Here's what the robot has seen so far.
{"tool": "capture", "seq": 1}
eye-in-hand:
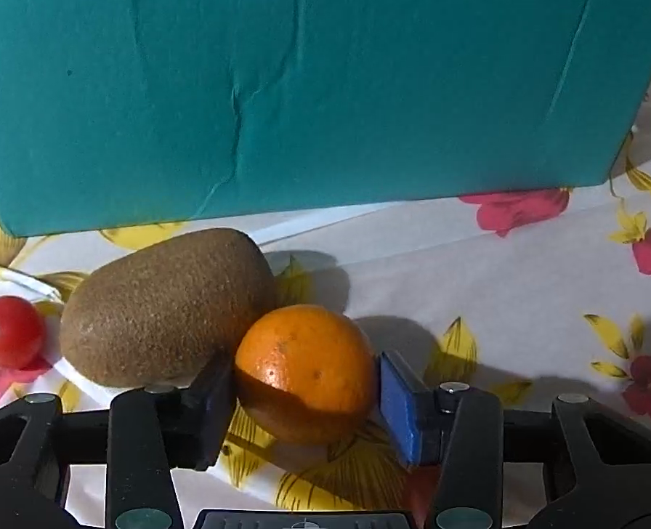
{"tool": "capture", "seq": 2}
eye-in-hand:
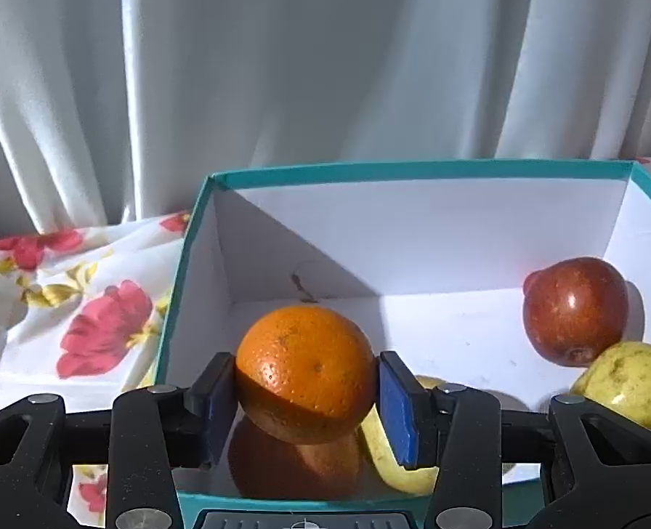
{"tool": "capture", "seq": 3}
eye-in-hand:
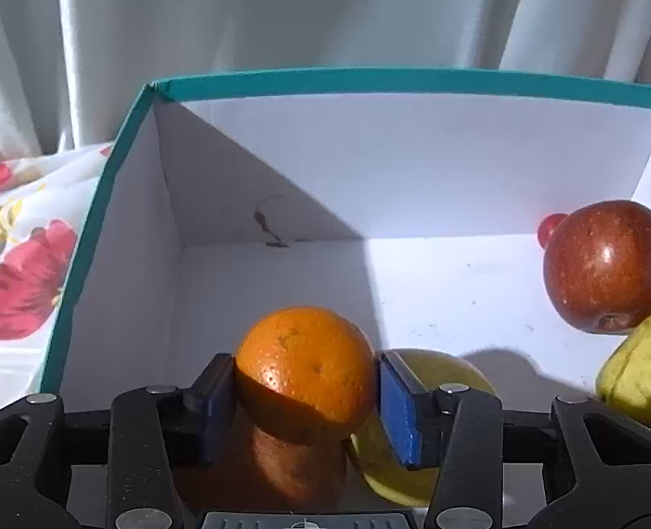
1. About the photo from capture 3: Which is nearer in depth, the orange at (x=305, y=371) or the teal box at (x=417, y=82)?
orange
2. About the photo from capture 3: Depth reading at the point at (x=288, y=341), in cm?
13.0
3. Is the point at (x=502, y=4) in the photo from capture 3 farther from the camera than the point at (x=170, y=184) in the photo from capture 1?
yes
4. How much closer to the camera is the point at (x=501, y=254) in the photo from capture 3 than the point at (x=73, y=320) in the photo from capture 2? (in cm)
5.7
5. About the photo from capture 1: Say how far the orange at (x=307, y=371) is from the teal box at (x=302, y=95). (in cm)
9.4
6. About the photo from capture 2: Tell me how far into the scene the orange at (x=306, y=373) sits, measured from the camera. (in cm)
12.7
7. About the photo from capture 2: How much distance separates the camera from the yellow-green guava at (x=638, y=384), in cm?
25.3
